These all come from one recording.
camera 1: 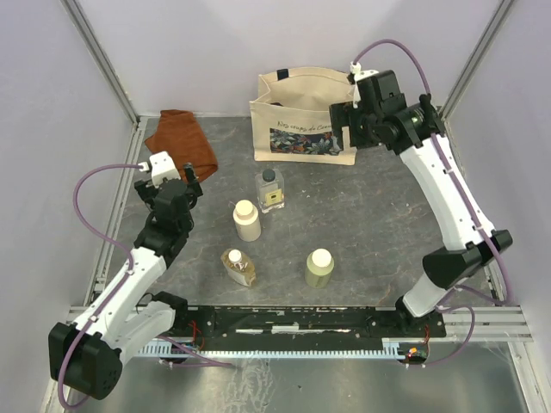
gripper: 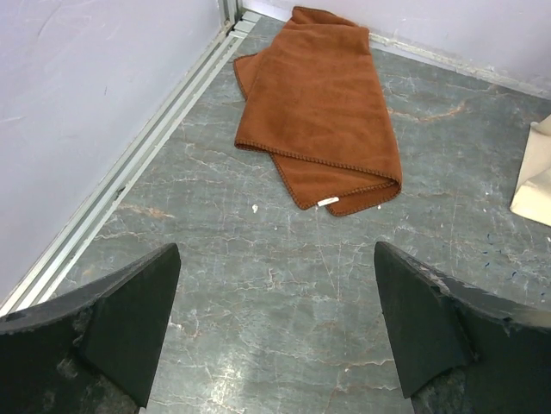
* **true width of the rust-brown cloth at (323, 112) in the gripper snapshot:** 20 centimeters
